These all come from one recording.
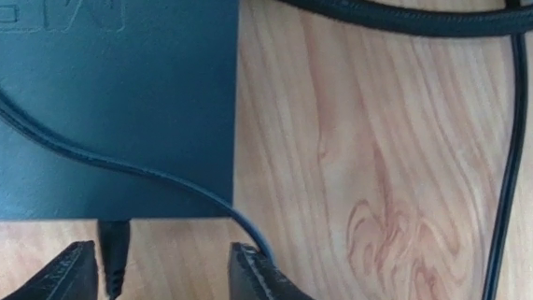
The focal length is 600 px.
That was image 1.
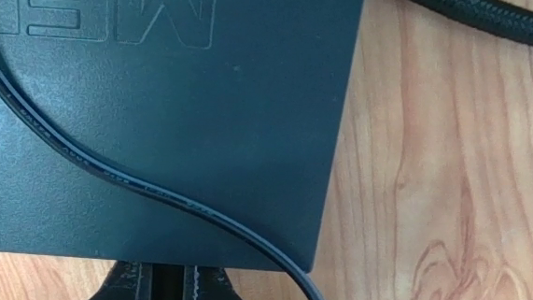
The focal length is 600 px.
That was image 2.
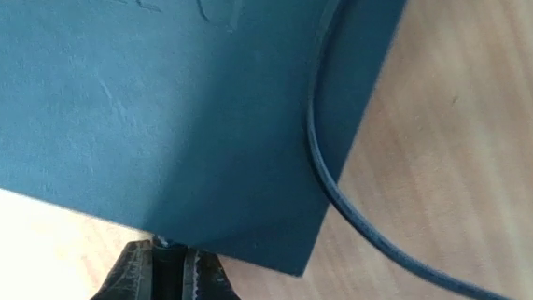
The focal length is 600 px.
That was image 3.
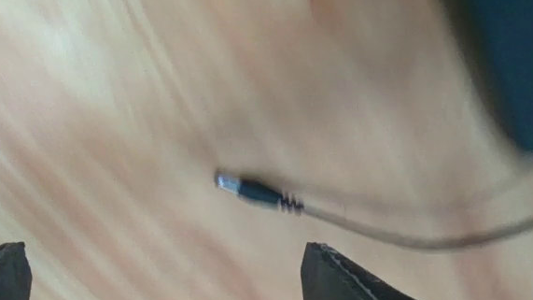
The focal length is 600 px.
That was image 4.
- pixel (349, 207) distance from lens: 25 cm.
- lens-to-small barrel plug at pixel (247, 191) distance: 24 cm.
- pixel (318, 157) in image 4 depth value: 24 cm.
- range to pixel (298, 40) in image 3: 10 cm.
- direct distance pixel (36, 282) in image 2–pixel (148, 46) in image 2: 8 cm.
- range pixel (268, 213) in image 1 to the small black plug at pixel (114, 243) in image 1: 5 cm.
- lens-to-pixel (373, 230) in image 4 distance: 26 cm.
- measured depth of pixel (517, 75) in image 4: 21 cm.
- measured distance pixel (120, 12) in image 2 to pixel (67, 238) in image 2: 4 cm.
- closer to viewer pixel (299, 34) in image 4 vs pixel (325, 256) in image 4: Pixel (325, 256) in image 4.
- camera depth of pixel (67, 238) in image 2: 11 cm.
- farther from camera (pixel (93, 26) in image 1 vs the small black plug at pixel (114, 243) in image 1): The small black plug at pixel (114, 243) in image 1.
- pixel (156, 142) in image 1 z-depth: 13 cm.
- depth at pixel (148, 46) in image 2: 10 cm.
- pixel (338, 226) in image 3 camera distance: 14 cm.
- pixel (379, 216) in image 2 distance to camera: 15 cm.
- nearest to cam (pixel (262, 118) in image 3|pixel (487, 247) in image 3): Pixel (262, 118) in image 3.
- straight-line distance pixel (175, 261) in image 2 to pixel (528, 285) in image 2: 10 cm.
